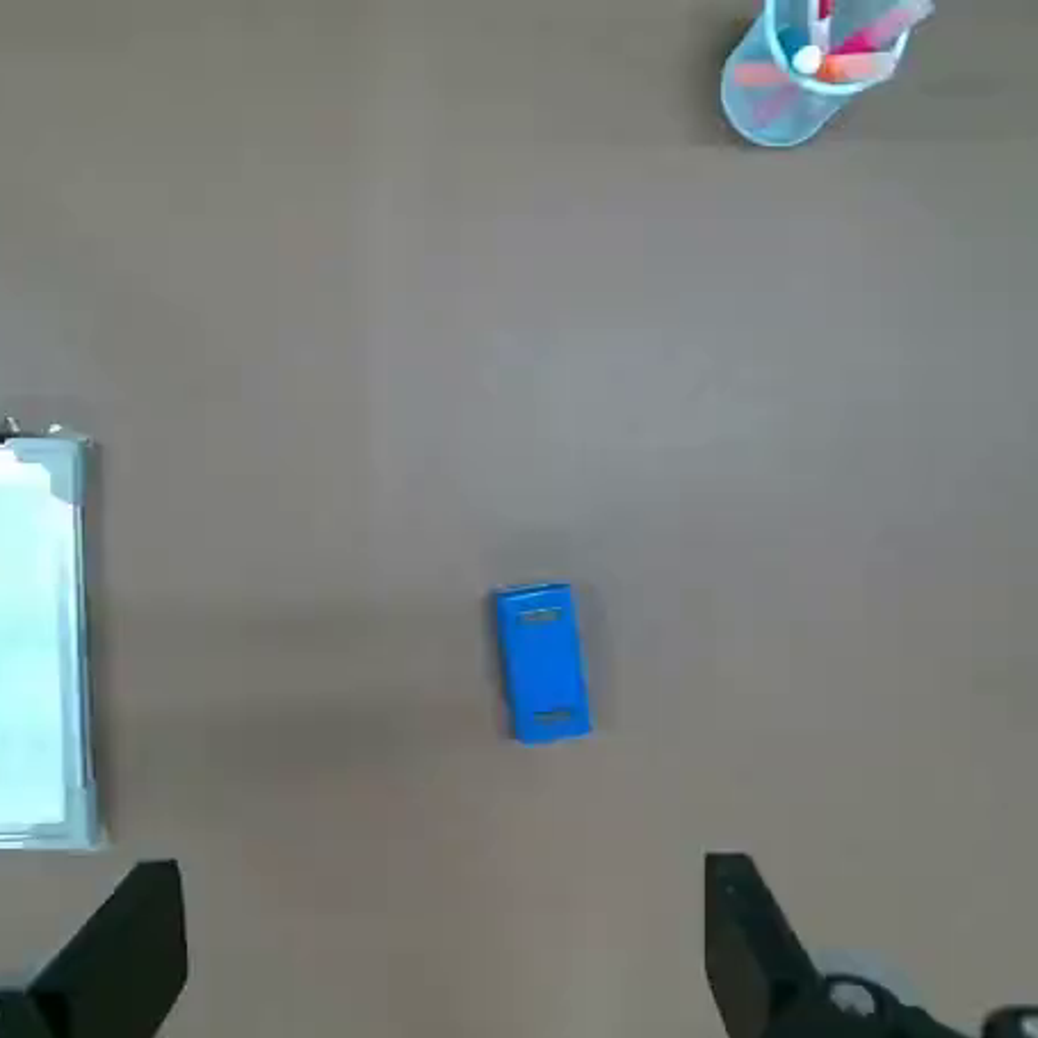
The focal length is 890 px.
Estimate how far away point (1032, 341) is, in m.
0.647
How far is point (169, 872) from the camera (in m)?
0.132
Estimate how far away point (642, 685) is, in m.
0.656
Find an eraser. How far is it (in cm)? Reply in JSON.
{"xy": [544, 665], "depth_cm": 61.9}
